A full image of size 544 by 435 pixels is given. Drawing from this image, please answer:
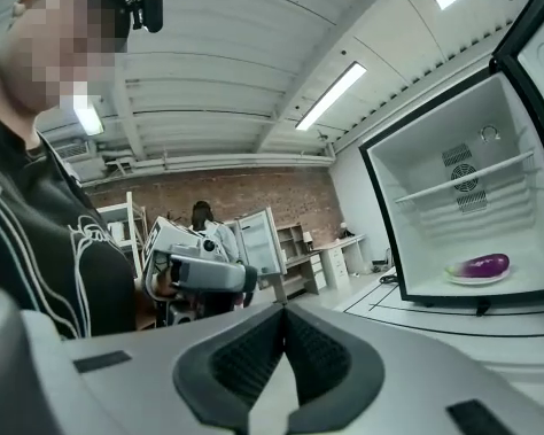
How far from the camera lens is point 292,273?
2.962m

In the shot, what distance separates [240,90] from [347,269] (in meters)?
3.668

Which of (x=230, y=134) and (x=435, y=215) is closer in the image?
(x=435, y=215)

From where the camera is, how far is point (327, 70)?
5.682 feet

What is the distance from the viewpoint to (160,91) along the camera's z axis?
5.078ft

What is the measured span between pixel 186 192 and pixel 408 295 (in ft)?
9.816

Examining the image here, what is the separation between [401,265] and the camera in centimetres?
38.1

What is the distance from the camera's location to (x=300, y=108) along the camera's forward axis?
2.411m

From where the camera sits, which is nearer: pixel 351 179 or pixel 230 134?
pixel 230 134

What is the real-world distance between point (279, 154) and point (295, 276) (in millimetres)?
2254

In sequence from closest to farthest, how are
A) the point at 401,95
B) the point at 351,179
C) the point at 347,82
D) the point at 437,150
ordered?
1. the point at 437,150
2. the point at 347,82
3. the point at 401,95
4. the point at 351,179

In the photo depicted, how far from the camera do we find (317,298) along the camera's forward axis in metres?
2.542

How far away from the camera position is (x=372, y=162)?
423mm

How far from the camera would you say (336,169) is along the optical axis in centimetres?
379.9

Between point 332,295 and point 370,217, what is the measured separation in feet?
6.029

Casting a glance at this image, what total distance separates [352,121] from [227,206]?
113.78 inches

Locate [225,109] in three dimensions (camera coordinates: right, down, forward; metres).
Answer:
(-0.658, -1.481, 2.155)

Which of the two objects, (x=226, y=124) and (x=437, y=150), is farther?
(x=226, y=124)

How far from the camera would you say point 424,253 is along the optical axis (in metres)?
0.411

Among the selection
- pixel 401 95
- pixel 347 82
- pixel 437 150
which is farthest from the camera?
pixel 401 95

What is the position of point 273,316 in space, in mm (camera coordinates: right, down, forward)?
(0, 57, 92)

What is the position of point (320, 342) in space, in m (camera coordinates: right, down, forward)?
(0.022, 0.059, 0.068)

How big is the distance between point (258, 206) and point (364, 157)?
8.976 feet
